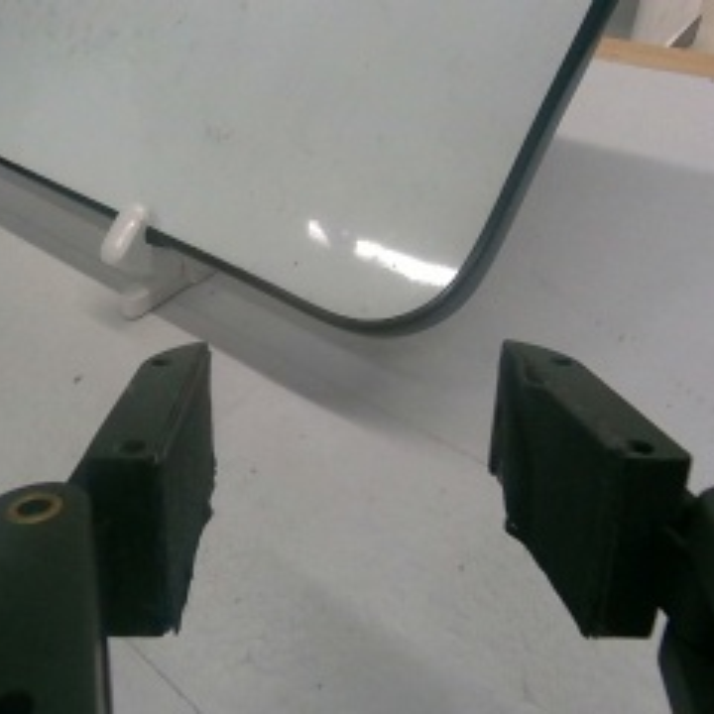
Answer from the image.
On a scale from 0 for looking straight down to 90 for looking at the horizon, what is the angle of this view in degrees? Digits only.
46
